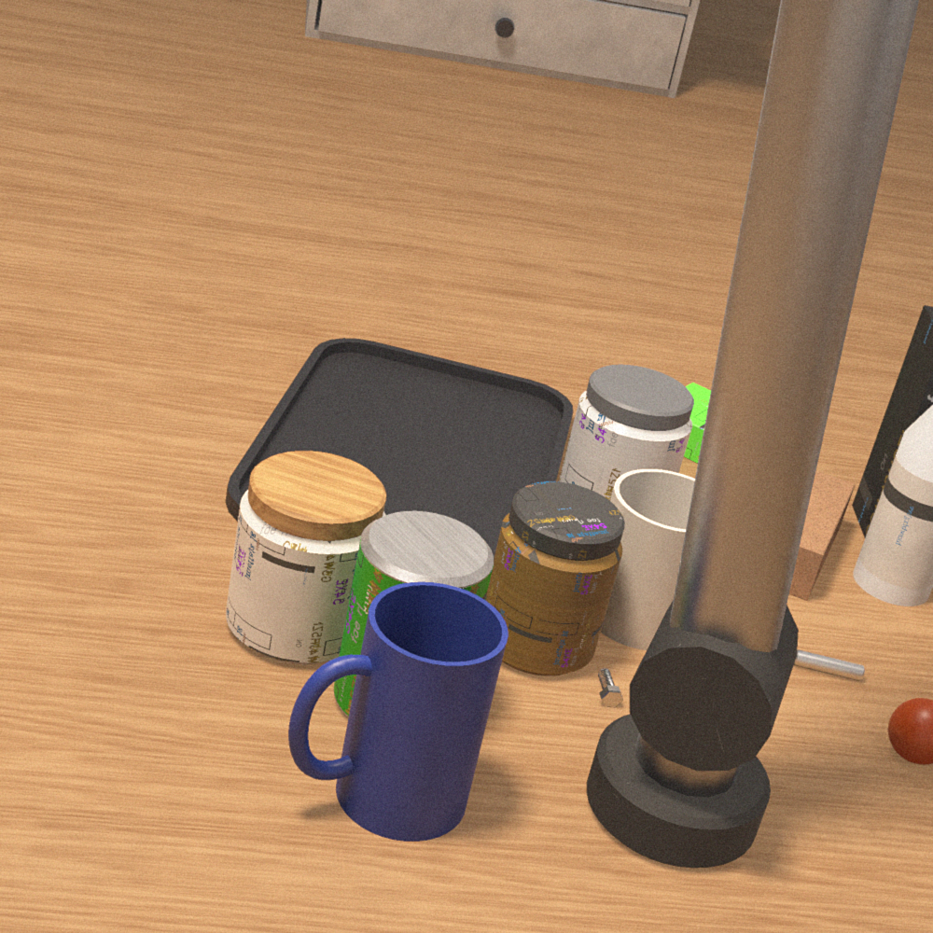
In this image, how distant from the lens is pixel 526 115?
2010 mm

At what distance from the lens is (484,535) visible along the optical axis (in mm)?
1068

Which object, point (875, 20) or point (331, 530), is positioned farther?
point (331, 530)

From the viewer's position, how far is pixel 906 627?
107.2 centimetres

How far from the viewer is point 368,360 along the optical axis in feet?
4.184

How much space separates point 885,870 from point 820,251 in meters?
0.366

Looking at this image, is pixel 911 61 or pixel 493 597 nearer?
pixel 493 597

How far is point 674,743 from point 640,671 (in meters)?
0.043

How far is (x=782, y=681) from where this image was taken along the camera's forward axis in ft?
2.584

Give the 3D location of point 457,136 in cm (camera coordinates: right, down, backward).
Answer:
(-1.1, -40.0, -187.2)

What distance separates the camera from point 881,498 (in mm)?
1091

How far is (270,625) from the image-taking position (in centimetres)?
88.9

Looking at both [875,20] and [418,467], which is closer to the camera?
[875,20]

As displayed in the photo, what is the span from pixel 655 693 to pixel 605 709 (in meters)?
0.148

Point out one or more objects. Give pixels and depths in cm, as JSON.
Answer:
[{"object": "mug", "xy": [410, 710], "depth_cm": 75.5}]

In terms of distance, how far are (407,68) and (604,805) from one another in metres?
1.473

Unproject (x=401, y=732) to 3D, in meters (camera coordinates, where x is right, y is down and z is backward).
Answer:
(-0.032, 0.132, -0.762)

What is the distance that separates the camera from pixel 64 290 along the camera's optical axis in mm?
1290
